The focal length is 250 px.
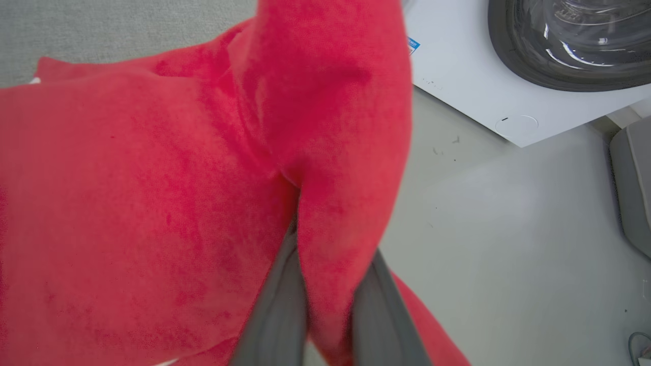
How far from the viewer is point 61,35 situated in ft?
0.482

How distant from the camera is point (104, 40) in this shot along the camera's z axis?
0.157 m

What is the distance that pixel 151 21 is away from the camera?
17.7 cm

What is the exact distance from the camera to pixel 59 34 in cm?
14.7
